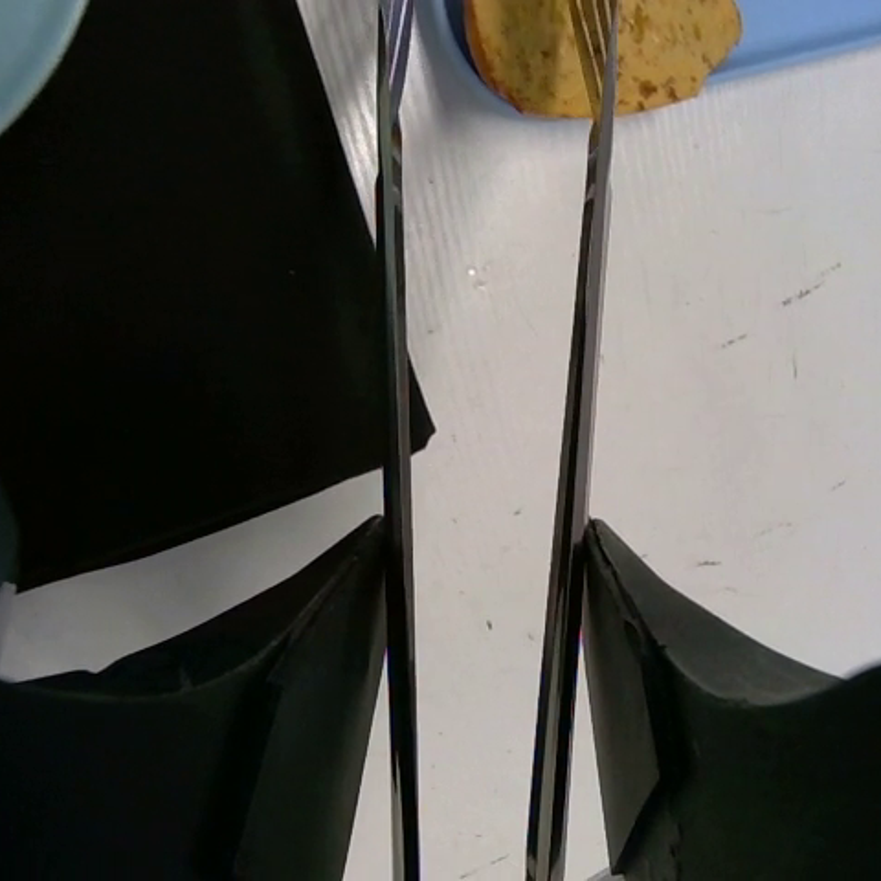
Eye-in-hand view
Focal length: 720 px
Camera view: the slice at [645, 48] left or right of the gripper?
Right, I think.
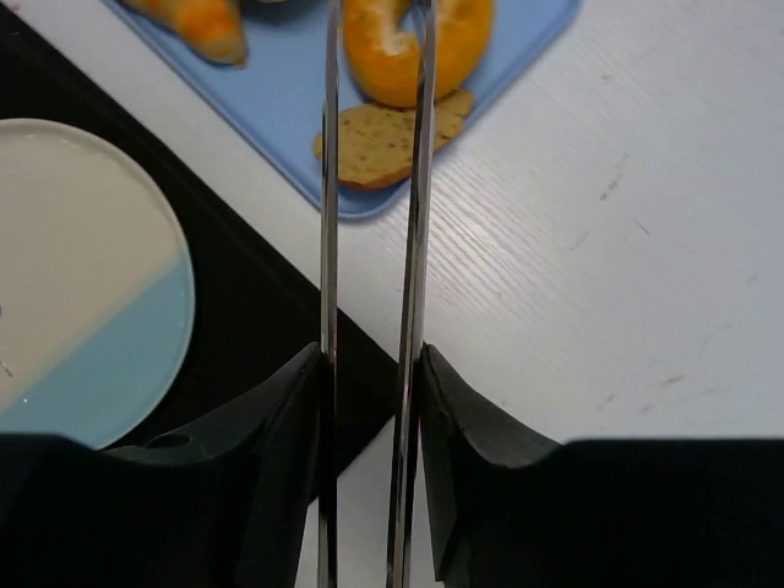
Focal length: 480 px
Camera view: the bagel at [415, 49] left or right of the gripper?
Right, I think.
